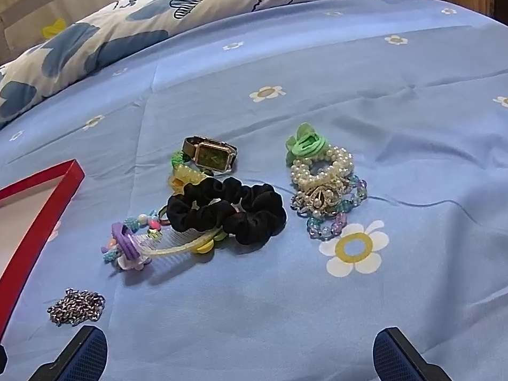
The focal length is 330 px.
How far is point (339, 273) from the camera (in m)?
0.196
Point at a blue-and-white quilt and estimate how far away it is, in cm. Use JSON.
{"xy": [134, 23], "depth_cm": 78.2}
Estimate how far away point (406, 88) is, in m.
0.349
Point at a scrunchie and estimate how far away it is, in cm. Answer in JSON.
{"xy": [262, 218], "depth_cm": 23.5}
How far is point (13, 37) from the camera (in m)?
1.263
